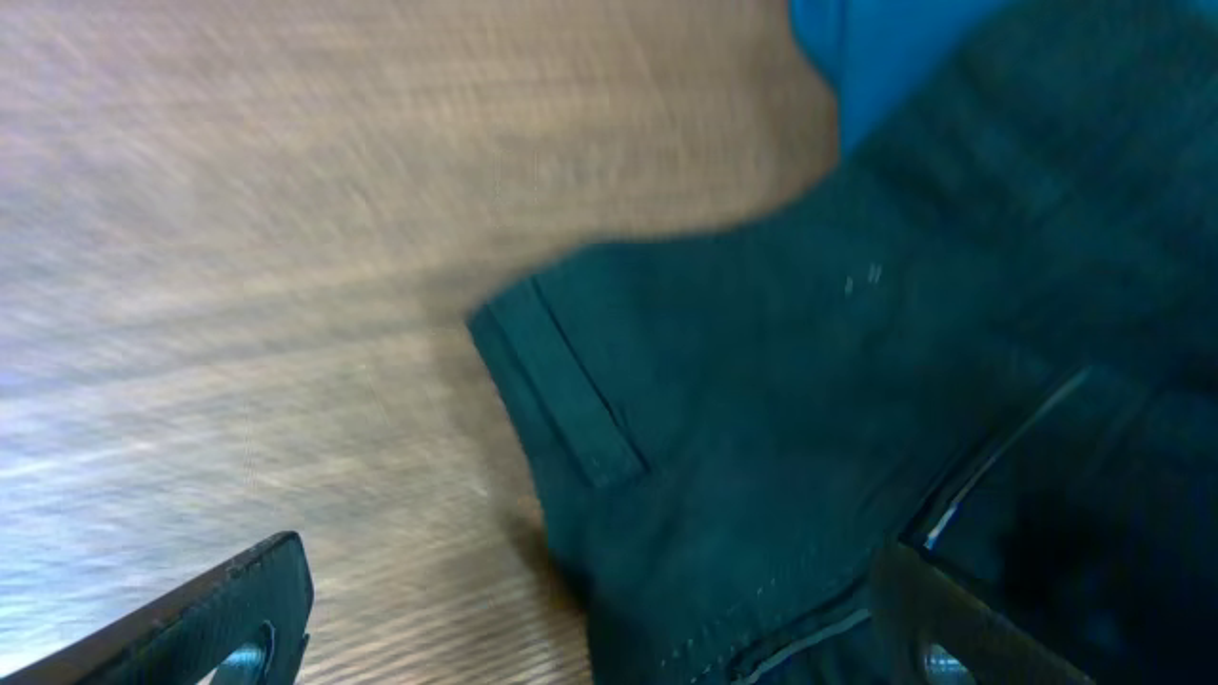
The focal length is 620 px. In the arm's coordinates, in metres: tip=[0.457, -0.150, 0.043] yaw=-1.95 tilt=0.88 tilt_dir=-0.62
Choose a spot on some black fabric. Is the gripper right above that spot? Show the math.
Black fabric: pixel (764, 373)
Where the gripper would land: (541, 580)
Error right in the picture ≈ 0.056 m
Error up in the picture ≈ 0.052 m
Picture right, in the arm's axes = (cos(yaw), sin(yaw)) = (cos(-1.95), sin(-1.95)) = (-0.370, -0.929)
Picture up, in the arm's axes = (-sin(yaw), cos(yaw)) = (0.929, -0.370)
Move = error right · picture right + error up · picture up = 0.056 · (-0.370, -0.929) + 0.052 · (0.929, -0.370) = (0.028, -0.071) m
New position = tip + move = (0.457, -0.150) + (0.028, -0.071) = (0.485, -0.221) m
Distance to move = √(0.028² + (-0.071)²) = 0.076 m
Lined up (within 0.02 m)? 0.076 ≥ 0.02, so no
